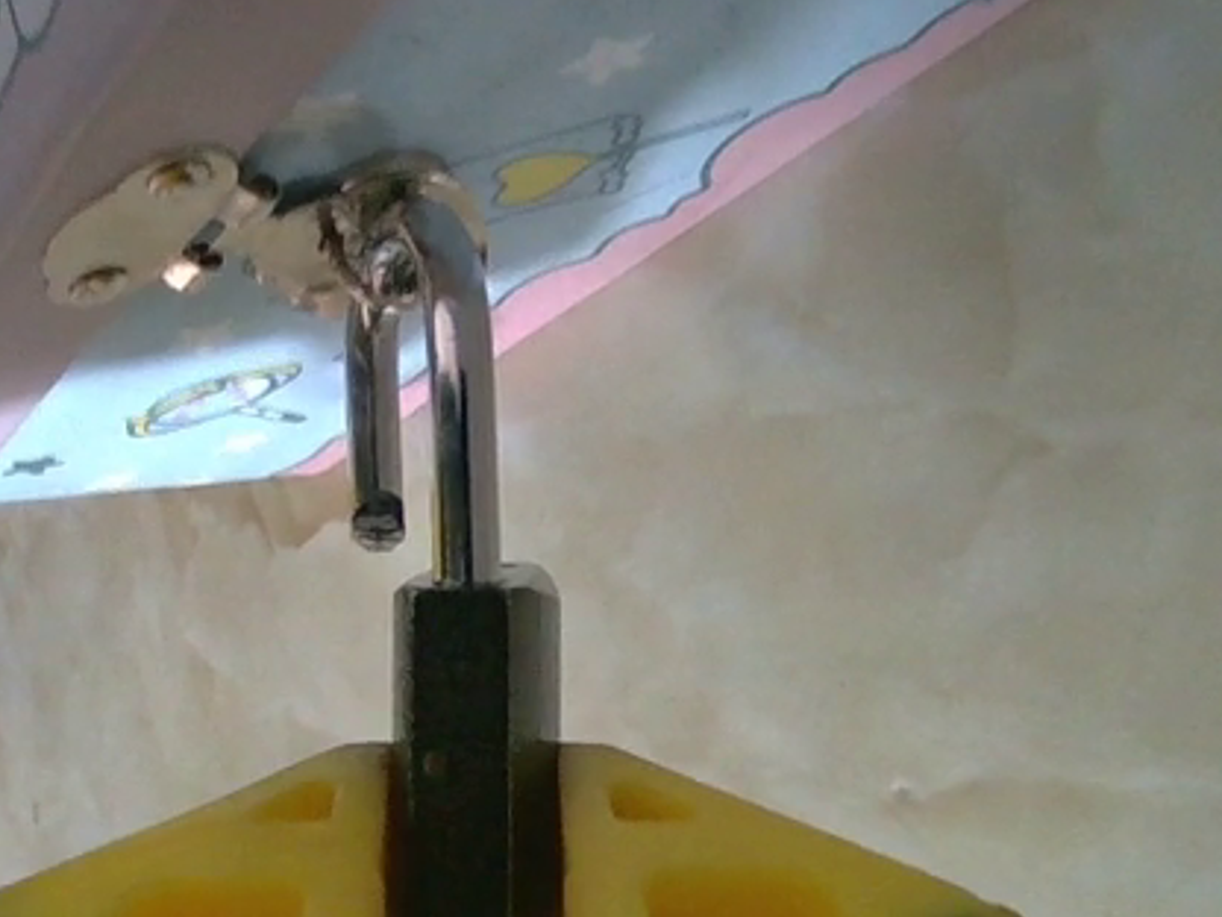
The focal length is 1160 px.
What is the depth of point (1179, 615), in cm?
9.3
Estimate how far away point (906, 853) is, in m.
0.111
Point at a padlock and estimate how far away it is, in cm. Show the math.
Pixel: (477, 850)
Edges: (396, 611), (557, 597)
Size in the image = sqrt((557 - 396)^2 + (611 - 597)^2) = 162 px
Actual size ≈ 1.2 cm
Distance from the camera = focal length * actual size / size in the image = 1160 * 1.2 / 162 = 8.6 cm
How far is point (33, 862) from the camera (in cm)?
28.6
